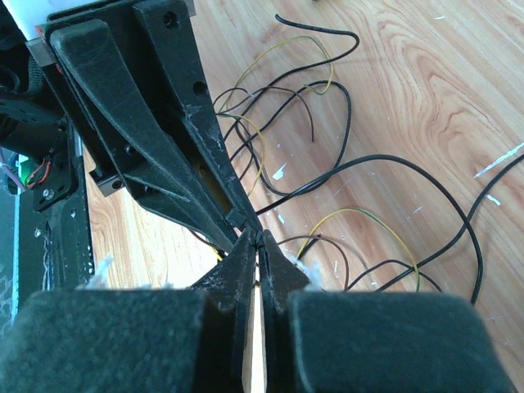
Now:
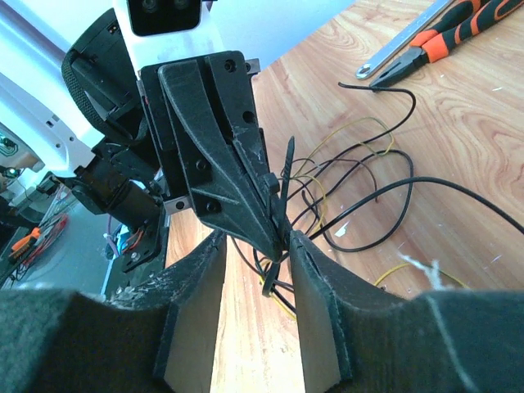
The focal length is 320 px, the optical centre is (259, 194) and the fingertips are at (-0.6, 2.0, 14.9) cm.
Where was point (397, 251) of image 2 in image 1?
[333, 199]
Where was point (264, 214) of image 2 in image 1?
[223, 217]
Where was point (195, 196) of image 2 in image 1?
[129, 181]
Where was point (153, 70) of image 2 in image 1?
[44, 37]
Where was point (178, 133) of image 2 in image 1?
[98, 120]
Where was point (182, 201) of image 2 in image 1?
[116, 180]
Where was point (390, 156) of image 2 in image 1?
[329, 90]
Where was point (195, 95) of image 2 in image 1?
[114, 75]
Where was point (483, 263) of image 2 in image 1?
[407, 213]
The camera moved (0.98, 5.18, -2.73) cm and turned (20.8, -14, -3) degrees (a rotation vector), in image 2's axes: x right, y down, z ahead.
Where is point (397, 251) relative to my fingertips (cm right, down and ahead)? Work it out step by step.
In image 1: (333, 199)
Lens distortion: small
Without the rotation = (333, 199) rotated by (-20.8, 14, 3) degrees = (430, 336)
Disparity in y = 336 - 251 = 85 px
Pixels from centre = 336 - 194 = 142 px
Depth = (focal length * move down - pixels from centre * move ahead) / disparity = (320 * 5.18 - 142 * (-2.73)) / 85 = (1657.6 - (-387.66)) / 85 = 2045.26 / 85 = 24.1 cm
Right of the camera: about 10.5 cm
Down from the camera: about 4.4 cm
Offset = (right, down, depth) - fingertips = (10.5, 4.4, 24.1) - (-0.6, 2.0, 14.9) = (11.1, 2.4, 9.2) cm
Would the fingertips close on that exact spot? no
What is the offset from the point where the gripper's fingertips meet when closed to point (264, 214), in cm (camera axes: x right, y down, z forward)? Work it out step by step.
In image 1: (223, 217)
Lens distortion: small
Without the rotation = (223, 217) rotated by (-20.8, 14, 3) degrees = (298, 343)
Disparity in y = 343 - 214 = 129 px
Pixels from centre = 343 - 194 = 149 px
Depth = (focal length * move down - pixels from centre * move ahead) / disparity = (320 * 5.18 - 149 * (-2.73)) / 129 = (1657.6 - (-406.77)) / 129 = 2064.37 / 129 = 16.0 cm
Right of the camera = (x - centre x) * depth / focal length = (264 - 259) * 16.0 / 320 = 0.2 cm
Down from the camera = (y - centre y) * depth / focal length = (214 - 194) * 16.0 / 320 = 1.0 cm
Offset = (right, down, depth) - fingertips = (0.2, 1.0, 16.0) - (-0.6, 2.0, 14.9) = (0.8, -1.0, 1.1) cm
Would the fingertips close on that exact spot? maybe
